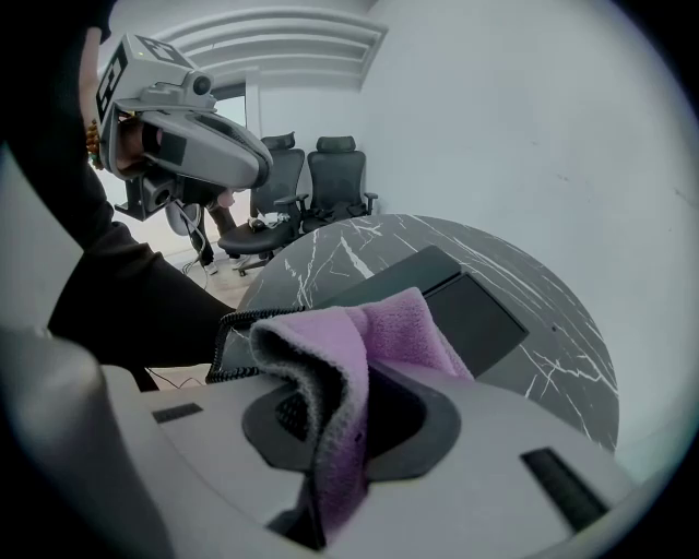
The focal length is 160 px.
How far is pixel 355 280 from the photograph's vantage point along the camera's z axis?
0.898ft

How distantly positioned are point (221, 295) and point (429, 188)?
170.7 cm

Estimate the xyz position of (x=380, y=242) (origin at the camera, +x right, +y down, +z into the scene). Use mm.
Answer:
(64, -80, 382)

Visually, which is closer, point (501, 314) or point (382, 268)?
point (501, 314)

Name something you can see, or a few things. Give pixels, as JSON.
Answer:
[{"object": "soft purple fleece cloth", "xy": [377, 329]}]

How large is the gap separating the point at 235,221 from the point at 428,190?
1.675 meters

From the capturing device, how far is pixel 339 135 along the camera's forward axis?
126.0 cm

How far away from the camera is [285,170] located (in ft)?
3.664

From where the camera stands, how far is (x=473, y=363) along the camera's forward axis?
0.271 feet

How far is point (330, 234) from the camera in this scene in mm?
414

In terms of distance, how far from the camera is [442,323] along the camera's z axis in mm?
107

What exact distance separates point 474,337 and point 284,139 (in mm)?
1630

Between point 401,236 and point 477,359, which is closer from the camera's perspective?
point 477,359

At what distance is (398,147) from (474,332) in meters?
1.257

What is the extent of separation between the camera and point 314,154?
4.107 ft

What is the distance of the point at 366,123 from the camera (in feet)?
3.896

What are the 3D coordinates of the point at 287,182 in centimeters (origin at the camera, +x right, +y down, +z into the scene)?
(-51.3, -73.7, 114.3)

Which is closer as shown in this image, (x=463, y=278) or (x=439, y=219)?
(x=463, y=278)
